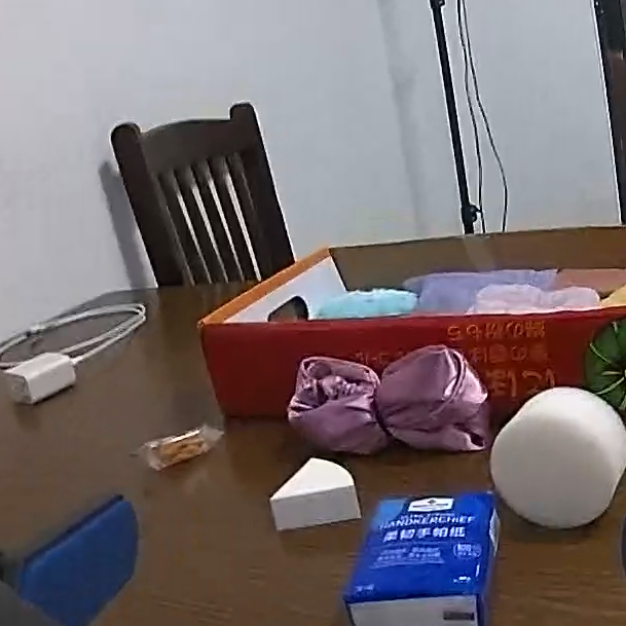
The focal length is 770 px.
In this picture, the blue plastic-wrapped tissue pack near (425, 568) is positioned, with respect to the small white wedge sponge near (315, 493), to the right.
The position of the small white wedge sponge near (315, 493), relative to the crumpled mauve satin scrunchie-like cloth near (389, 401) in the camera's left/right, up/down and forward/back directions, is 1.5 inches to the left, 1.6 inches down and 2.2 inches back.
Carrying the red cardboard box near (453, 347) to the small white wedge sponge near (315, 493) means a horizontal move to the left in the frame.
